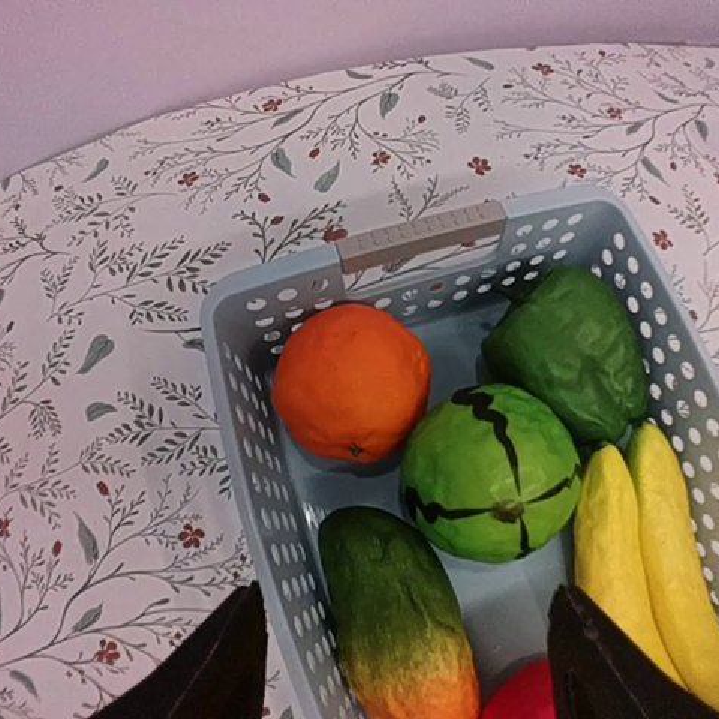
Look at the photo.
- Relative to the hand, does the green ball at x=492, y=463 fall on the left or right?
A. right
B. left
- A
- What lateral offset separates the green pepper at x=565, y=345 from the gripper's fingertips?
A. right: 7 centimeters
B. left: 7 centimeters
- A
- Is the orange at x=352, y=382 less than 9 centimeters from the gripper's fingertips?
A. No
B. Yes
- A
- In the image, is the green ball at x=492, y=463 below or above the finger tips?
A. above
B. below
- A
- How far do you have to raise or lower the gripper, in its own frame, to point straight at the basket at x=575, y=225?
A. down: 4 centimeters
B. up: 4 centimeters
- B
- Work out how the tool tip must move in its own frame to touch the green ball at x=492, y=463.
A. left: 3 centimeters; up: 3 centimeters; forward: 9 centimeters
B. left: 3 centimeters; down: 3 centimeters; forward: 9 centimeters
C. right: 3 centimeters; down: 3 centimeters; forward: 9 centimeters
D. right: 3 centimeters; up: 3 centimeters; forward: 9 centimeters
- C
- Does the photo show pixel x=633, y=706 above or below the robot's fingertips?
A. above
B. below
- B
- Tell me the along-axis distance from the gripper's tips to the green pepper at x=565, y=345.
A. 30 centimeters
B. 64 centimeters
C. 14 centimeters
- C
